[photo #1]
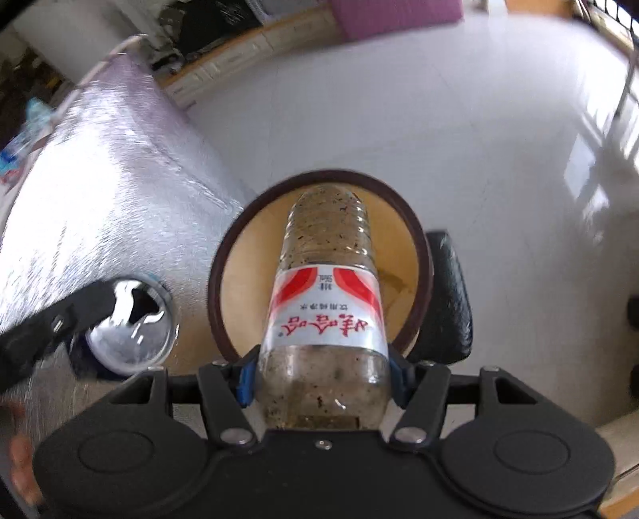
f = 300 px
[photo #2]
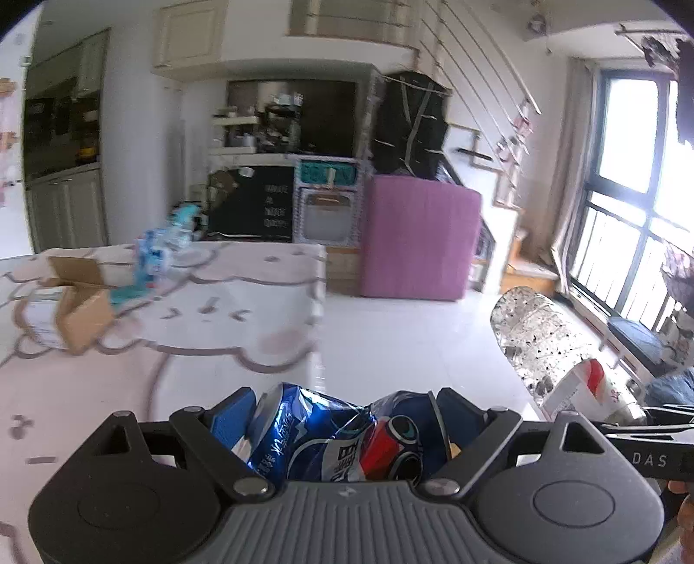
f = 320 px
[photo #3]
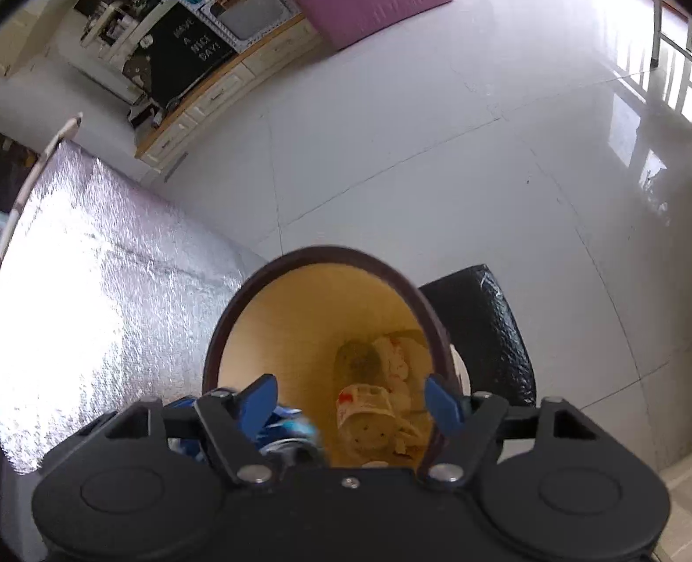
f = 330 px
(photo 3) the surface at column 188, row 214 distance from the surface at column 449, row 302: 46.7 cm
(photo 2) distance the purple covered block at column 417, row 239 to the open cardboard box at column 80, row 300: 179.1 cm
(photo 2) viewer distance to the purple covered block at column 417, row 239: 186.0 cm
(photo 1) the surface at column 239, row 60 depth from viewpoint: 150.9 cm
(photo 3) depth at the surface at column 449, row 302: 48.3 cm
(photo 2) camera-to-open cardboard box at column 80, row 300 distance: 28.4 cm
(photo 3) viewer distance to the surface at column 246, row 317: 32.4 cm
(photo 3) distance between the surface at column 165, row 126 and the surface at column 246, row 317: 198.9 cm
